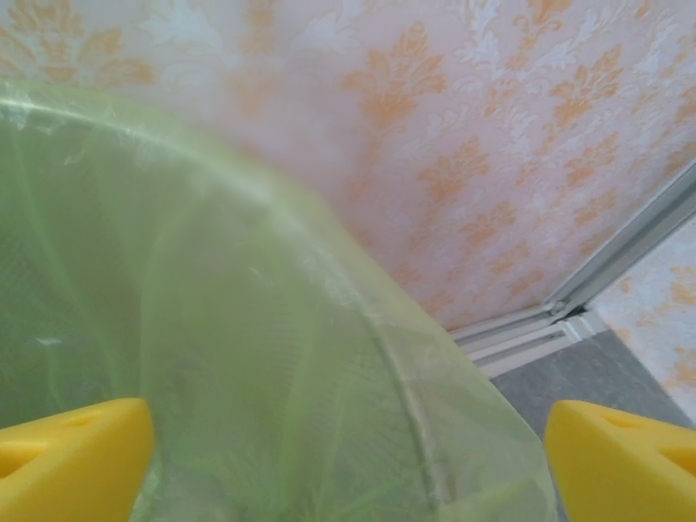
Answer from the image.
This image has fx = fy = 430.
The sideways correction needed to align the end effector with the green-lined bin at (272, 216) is 24 millimetres left.
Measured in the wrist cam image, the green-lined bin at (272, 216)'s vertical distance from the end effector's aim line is 26 millimetres up.
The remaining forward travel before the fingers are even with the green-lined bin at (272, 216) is 57 millimetres.
